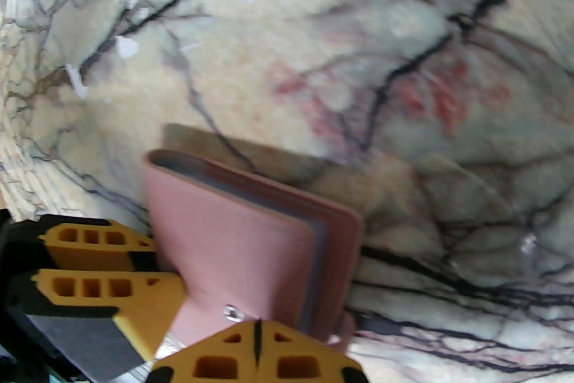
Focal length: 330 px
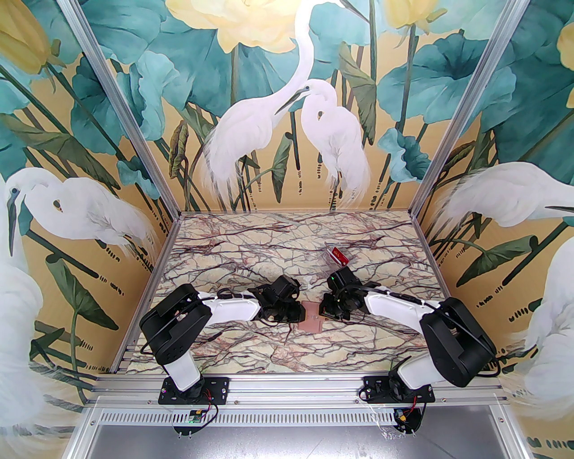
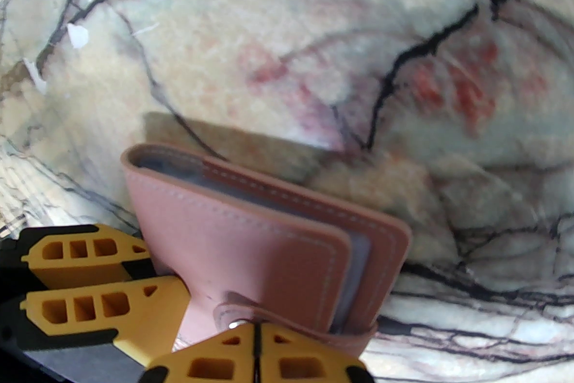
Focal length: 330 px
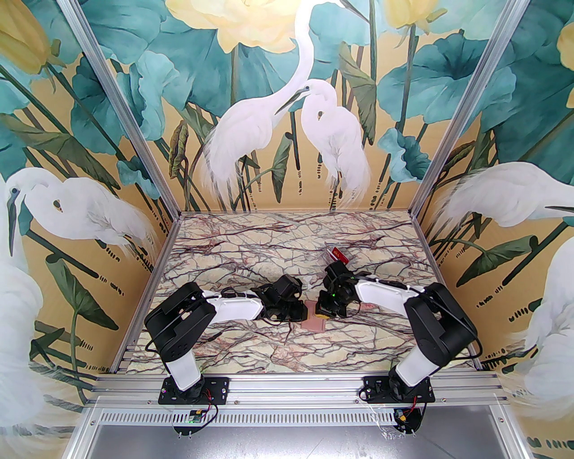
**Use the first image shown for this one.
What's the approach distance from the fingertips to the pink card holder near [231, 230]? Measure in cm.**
1.7

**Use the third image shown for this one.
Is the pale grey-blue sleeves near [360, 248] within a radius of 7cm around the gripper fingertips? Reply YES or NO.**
YES.

